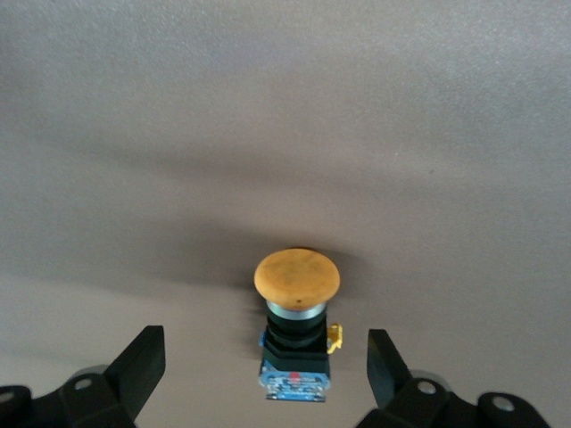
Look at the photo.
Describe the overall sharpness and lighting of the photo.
The photo is slightly soft and grainy, with dim, uneven lighting and soft shadows.

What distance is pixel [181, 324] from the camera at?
approx. 7.8 inches

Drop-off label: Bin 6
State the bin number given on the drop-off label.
The drop-off label gives bin number 6.

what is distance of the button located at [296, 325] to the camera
approx. 6.1 inches

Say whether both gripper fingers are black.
Yes, both are black.

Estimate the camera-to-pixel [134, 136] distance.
approx. 6.0 inches

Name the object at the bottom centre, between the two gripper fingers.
A push button switch

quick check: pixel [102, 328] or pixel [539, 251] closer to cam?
pixel [539, 251]

